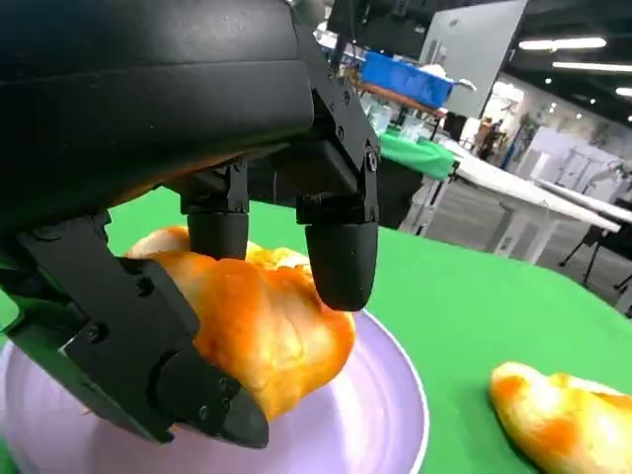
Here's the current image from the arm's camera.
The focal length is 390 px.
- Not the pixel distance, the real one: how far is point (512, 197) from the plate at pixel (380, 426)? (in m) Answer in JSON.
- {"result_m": 1.13}
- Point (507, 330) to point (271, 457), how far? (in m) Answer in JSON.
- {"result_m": 0.28}
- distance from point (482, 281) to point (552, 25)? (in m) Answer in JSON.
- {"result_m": 6.08}
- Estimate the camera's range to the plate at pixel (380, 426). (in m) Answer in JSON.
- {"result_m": 0.20}
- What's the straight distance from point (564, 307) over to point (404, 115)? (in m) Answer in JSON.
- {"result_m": 0.66}
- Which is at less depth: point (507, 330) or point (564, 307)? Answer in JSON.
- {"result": "point (507, 330)"}
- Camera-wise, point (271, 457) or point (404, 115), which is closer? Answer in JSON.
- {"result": "point (271, 457)"}
